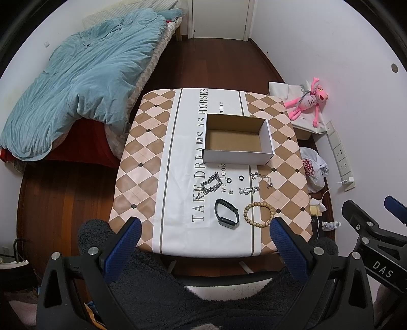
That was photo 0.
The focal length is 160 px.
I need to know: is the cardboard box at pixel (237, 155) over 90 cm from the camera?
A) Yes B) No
B

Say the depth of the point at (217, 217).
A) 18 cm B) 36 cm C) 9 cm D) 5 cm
B

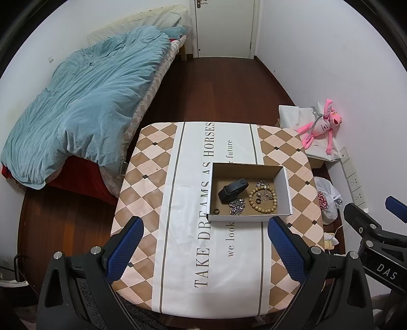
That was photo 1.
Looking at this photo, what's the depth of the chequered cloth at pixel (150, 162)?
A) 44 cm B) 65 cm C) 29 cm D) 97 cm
A

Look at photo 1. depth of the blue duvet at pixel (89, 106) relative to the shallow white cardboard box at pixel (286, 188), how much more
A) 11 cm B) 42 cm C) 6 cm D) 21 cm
C

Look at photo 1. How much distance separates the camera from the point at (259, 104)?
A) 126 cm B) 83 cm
A

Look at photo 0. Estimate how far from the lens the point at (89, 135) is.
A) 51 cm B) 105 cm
A

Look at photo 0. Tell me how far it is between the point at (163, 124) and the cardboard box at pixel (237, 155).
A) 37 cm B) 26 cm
B

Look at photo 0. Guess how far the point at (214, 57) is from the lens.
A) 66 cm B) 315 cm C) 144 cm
C

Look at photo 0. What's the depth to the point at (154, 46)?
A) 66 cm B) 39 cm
A

